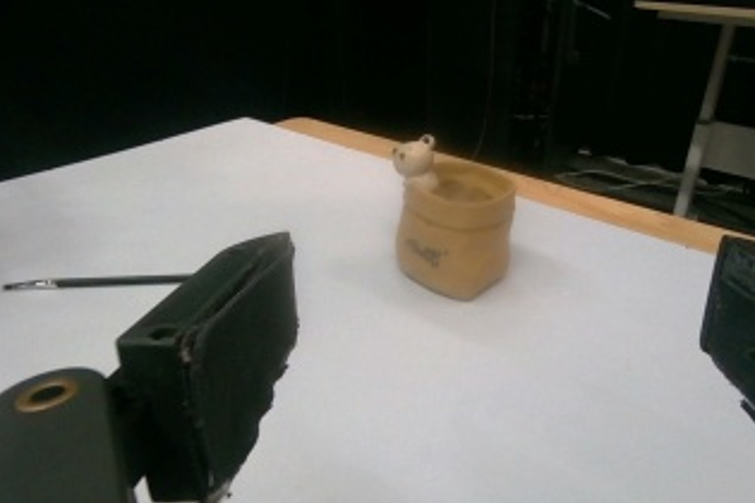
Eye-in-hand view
Checking: how far is the thin black brush at column 94, row 281 from the small tan pot at column 454, row 238? Reply in plain English.
I get 265 mm.
Jaw opening for the small tan pot at column 454, row 238? Reply in plain English.
Just about 77 mm.
